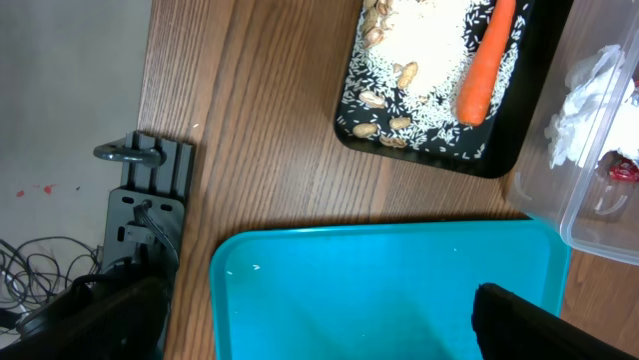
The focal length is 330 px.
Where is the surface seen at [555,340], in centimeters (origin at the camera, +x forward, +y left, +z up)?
(6.4, -4.7, -3.2)

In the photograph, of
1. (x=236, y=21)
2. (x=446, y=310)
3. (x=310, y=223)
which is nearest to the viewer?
(x=236, y=21)

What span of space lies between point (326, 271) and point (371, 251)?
56 mm

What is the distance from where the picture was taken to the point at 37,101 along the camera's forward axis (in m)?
1.031

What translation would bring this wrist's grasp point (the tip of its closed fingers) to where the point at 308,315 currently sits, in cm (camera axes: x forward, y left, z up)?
(28.4, 1.4, -12.3)

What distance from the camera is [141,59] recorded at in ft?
3.369

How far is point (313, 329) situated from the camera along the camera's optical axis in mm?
384

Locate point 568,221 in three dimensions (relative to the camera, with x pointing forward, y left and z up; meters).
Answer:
(0.275, -0.212, -0.035)

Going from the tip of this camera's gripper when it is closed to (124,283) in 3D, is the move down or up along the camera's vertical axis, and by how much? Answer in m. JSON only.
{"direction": "down", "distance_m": 0.052}

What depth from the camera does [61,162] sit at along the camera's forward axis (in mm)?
1081

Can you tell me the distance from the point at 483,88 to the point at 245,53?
0.756 ft

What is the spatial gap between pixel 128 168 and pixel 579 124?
421mm

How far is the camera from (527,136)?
1.149 ft

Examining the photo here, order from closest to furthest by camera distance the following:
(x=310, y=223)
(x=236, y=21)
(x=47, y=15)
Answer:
(x=236, y=21)
(x=310, y=223)
(x=47, y=15)

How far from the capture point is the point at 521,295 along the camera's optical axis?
0.401 m

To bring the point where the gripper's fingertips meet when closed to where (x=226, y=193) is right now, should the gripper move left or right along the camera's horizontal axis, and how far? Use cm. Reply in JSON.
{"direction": "left", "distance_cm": 9.8}

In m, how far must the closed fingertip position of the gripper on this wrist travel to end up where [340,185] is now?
0.255

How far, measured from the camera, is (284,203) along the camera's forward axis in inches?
13.63

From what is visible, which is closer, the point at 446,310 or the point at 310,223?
the point at 310,223

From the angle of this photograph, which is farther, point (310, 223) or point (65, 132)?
point (65, 132)

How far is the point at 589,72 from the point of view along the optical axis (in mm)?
294

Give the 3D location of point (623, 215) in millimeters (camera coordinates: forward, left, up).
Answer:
(387, -365, -41)

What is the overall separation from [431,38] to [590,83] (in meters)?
0.147

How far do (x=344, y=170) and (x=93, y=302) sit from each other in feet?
0.778

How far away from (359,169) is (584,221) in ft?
0.908

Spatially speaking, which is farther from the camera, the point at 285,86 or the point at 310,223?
the point at 310,223

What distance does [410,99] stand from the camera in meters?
0.329
